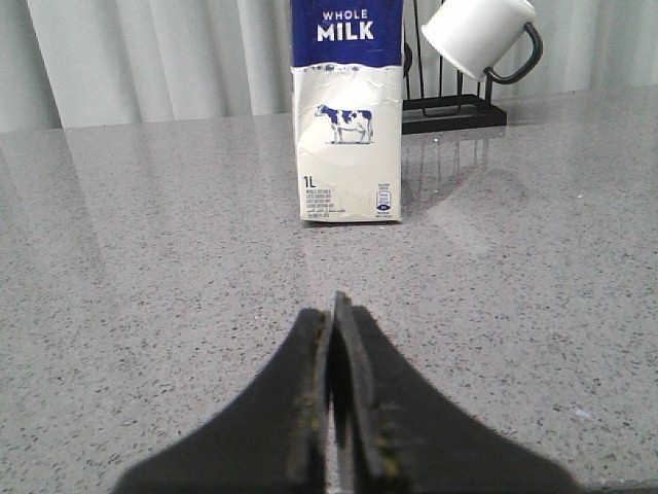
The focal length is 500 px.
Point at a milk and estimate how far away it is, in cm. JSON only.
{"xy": [345, 40], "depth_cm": 31.6}
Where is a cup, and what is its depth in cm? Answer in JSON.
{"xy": [471, 33], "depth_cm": 52.0}
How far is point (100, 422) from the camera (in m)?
0.211
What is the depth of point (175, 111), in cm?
75.8
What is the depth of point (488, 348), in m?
0.234
